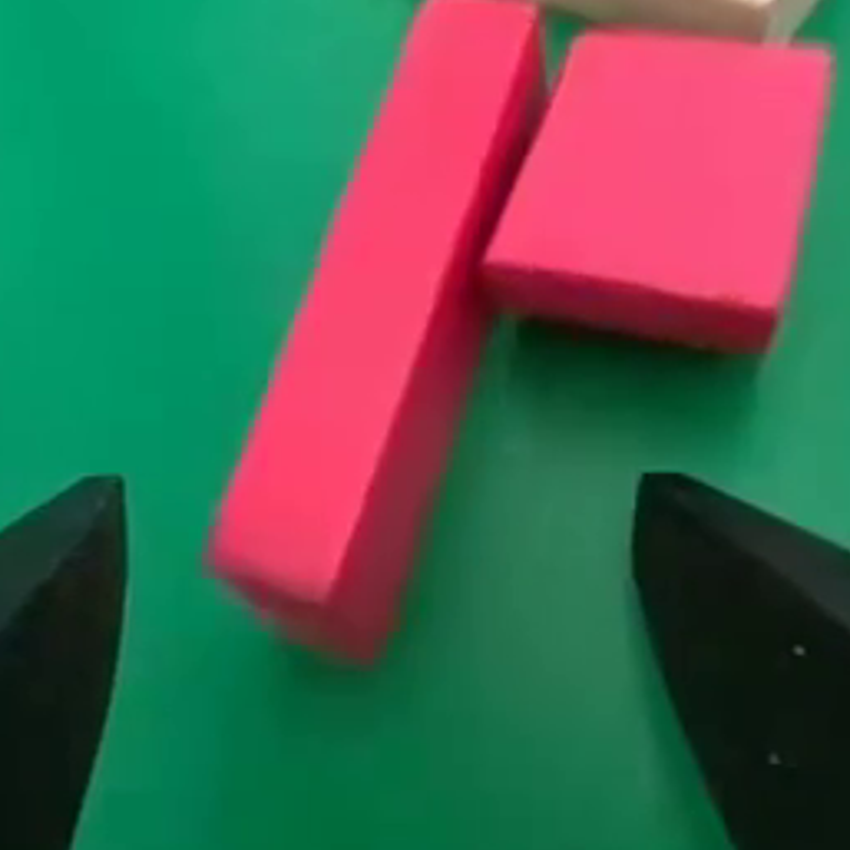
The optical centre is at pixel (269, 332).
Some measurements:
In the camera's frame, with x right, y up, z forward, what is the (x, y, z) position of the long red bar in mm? (11, 2, 114)
